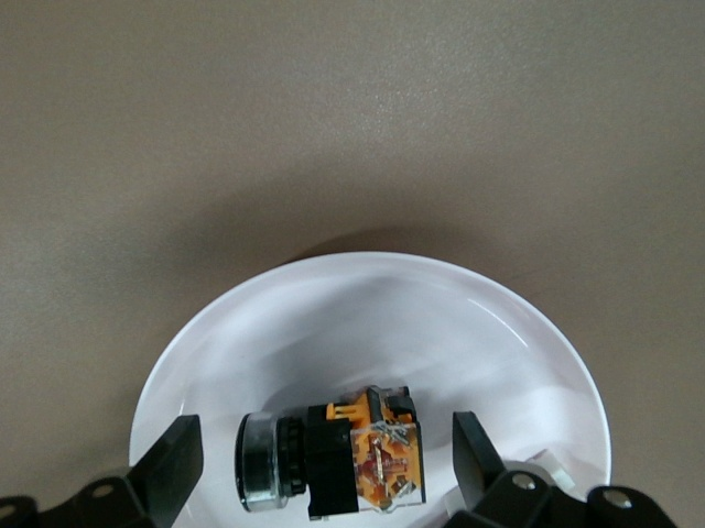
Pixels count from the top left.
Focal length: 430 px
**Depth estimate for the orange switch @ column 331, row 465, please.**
15.0 cm

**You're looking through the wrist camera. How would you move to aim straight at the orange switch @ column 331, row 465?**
right by 0.2 cm and down by 1.0 cm

